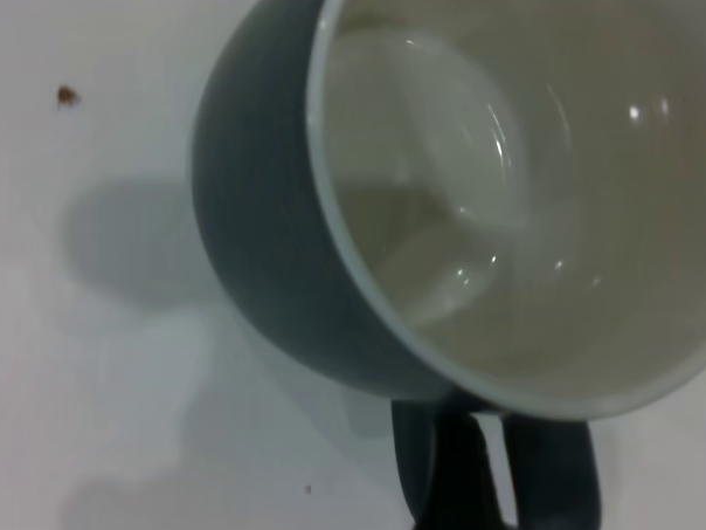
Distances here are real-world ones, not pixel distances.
Straight-line distance, pixel column 89, row 165 to pixel column 258, row 491: 9.3 centimeters.
Pixel column 140, row 121 and pixel column 28, row 53 sit about 2.9 centimeters from each other.
Pixel column 28, row 53 sits 16.7 centimeters from the camera.
From the lens, pixel column 205, row 353 is about 18.0 centimeters away.
